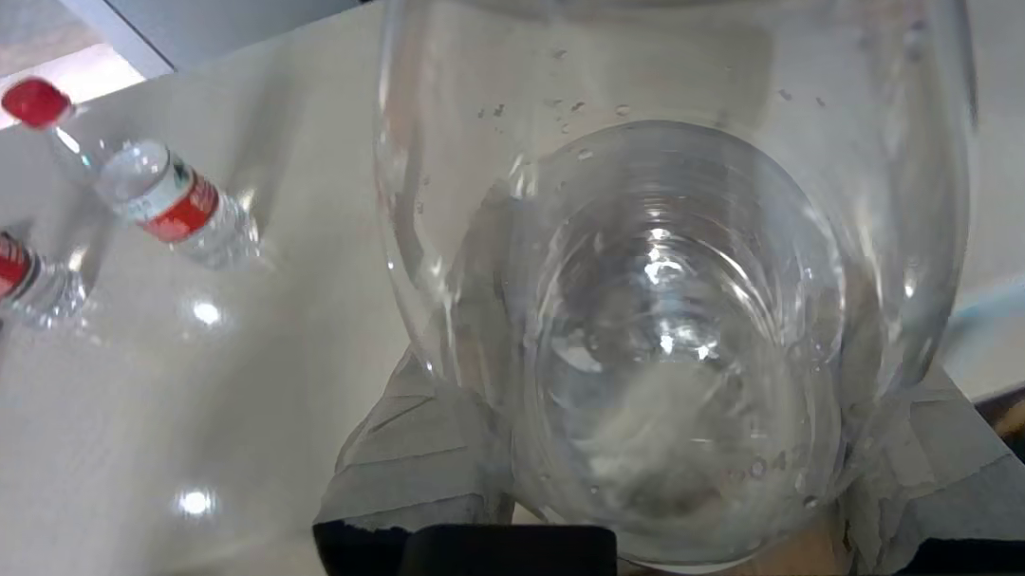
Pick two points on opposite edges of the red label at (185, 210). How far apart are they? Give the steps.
Physical span ≈ 6.1 cm
Edges: (157, 238), (212, 184)
Span in the image = √((212 − 157)² + (238 − 184)²) = 77 px
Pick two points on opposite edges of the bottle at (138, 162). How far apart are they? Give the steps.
Physical span ≈ 6.1 cm
Edges: (107, 203), (156, 140)
Span in the image = √((156 − 107)² + (203 − 140)²) = 80 px
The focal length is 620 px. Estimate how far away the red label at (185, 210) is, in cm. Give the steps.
Depth = focal length × physical span ÷ span in the image = 620 × 6.1 ÷ 77 = 49.1 cm
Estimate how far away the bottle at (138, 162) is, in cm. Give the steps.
Depth = focal length × physical span ÷ span in the image = 620 × 6.1 ÷ 80 = 47.3 cm
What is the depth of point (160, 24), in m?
1.776
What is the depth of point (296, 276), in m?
0.551
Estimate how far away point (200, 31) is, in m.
1.823
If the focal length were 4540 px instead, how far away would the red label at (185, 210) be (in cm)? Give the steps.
Depth = focal length × physical span ÷ span in the image = 4540 × 6.1 ÷ 77 = 359.7 cm
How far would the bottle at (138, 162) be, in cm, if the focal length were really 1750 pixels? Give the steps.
Depth = focal length × physical span ÷ span in the image = 1750 × 6.1 ÷ 80 = 133.4 cm
